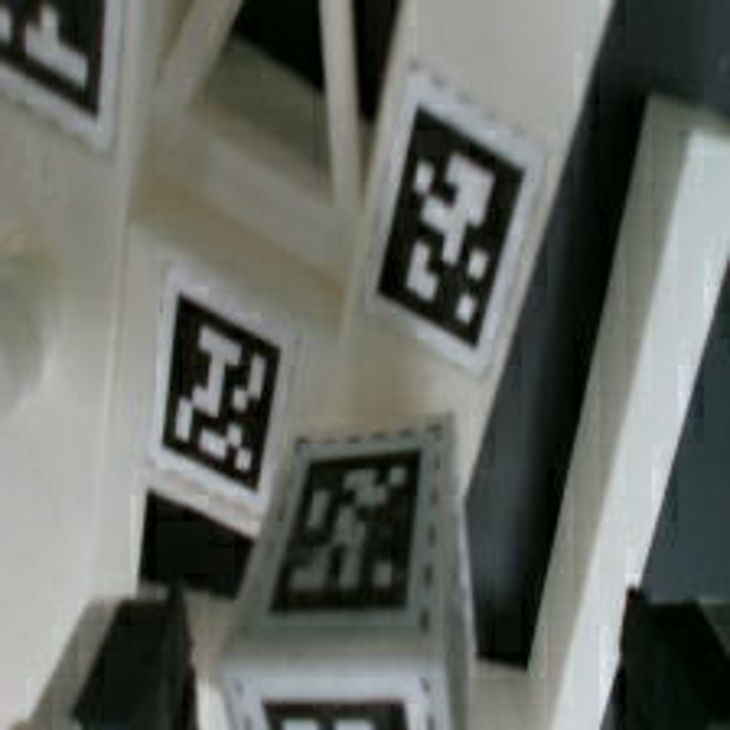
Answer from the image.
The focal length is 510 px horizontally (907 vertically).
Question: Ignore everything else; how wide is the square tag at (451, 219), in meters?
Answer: I'd say 0.027 m.

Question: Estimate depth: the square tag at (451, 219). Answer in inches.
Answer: Looks like 3.9 in.

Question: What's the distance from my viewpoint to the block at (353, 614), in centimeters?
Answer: Roughly 7.5 cm from the viewpoint.

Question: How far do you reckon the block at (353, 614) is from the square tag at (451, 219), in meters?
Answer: It comes to 0.046 m.

